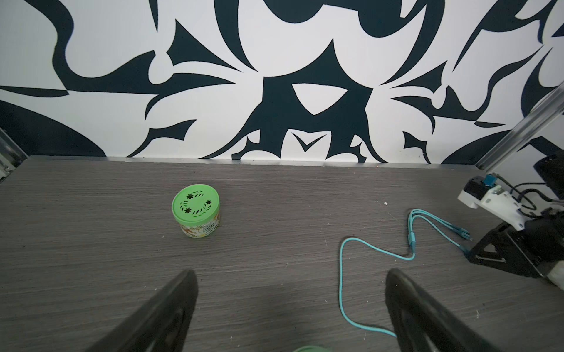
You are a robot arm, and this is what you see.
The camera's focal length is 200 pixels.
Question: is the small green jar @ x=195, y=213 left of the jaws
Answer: Yes.

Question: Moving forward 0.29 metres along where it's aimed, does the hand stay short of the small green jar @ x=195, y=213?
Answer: No.

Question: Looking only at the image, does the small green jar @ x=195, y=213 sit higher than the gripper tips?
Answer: Yes.

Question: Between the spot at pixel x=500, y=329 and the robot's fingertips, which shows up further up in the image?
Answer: The robot's fingertips.

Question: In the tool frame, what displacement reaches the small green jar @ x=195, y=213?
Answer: Left 0.138 metres / down 0.102 metres / forward 0.175 metres.

